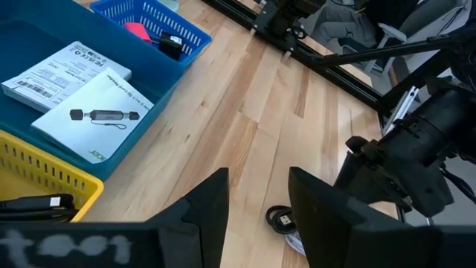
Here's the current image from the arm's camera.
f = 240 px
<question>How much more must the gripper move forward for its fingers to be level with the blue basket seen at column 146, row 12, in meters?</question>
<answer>approx. 0.379 meters</answer>
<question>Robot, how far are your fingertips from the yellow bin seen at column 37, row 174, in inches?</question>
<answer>approx. 9.0 inches</answer>
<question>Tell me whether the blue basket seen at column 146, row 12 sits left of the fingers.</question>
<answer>yep</answer>
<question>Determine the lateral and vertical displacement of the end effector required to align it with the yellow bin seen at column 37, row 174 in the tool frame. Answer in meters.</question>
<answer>left: 0.199 meters / down: 0.054 meters</answer>
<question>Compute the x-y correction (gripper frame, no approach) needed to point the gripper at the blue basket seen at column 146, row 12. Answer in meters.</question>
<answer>left: 0.179 meters / up: 0.118 meters</answer>
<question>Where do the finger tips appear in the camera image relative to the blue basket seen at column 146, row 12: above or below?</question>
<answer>below</answer>
